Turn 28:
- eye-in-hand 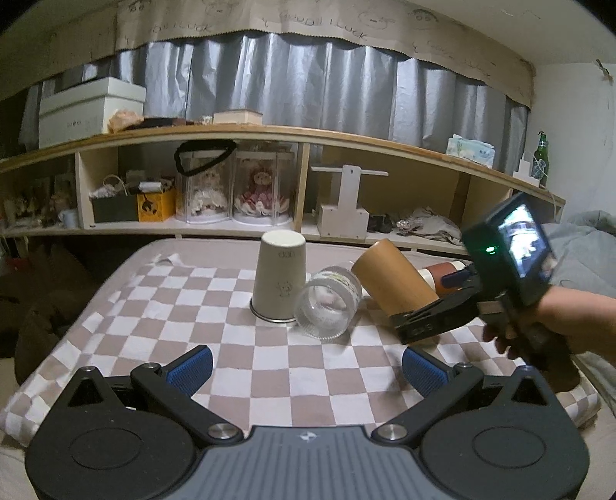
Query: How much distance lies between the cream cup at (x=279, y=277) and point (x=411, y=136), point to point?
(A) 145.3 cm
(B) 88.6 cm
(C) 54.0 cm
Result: B
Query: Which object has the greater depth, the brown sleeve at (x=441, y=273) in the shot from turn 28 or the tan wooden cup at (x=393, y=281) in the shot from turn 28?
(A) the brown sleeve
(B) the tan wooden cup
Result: A
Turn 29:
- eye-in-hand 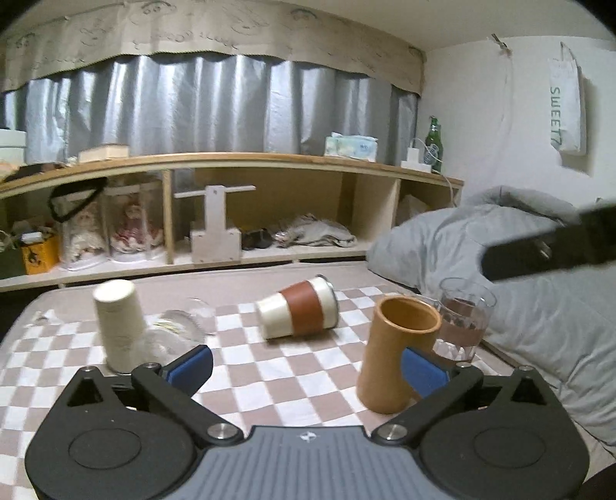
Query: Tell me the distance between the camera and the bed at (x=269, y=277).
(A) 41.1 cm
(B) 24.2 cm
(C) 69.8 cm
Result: C
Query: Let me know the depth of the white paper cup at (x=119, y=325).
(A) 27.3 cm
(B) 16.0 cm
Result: A
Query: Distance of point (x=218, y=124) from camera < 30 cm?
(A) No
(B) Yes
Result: A
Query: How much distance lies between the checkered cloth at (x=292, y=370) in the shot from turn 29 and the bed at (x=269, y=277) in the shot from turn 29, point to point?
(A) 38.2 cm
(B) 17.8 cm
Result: A
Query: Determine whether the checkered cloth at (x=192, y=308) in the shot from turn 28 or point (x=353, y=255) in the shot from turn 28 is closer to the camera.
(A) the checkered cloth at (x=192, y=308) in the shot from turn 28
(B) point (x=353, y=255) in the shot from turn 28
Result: A
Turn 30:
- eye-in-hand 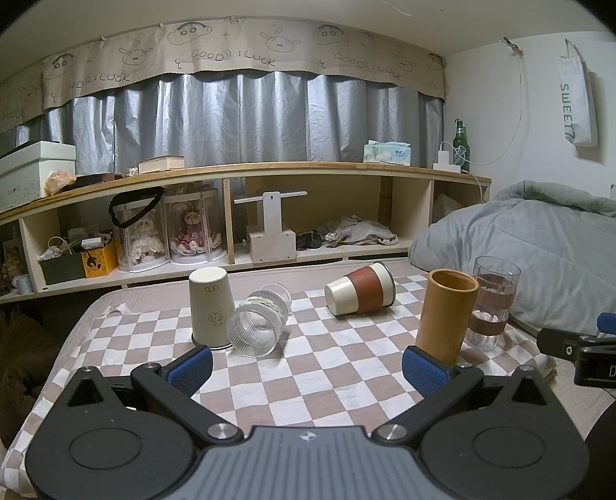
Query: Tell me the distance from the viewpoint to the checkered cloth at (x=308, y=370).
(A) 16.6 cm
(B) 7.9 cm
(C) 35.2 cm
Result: C
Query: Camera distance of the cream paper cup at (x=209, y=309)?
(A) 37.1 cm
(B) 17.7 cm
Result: A
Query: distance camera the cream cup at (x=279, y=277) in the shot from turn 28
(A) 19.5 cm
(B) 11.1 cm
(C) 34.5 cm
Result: C
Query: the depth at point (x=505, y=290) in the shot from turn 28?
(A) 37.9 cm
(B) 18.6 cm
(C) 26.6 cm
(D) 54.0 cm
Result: B
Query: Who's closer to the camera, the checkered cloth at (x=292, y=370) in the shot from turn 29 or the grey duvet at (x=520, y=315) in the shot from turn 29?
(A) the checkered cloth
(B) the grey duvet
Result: A
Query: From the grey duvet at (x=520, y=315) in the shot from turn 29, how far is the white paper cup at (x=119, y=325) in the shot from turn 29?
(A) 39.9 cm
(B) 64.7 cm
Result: B
